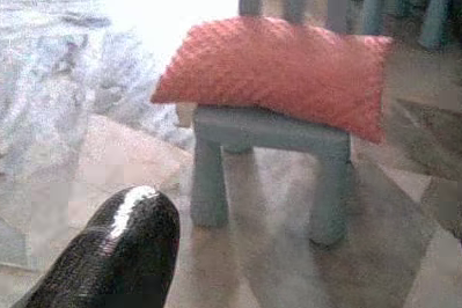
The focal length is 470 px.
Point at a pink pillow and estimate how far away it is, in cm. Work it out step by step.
Location: (309, 73)
Opposite edges: (176, 53), (382, 90)
Apparent span = √((382 - 176)² + (90 - 53)²) = 209 px
Real span ≈ 40.1 cm
Depth = focal length × real span / apparent span = 470 × 40.1 / 209 = 90.2 cm
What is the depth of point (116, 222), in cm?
8.3
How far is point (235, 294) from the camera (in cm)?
94.7
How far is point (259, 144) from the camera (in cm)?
87.7
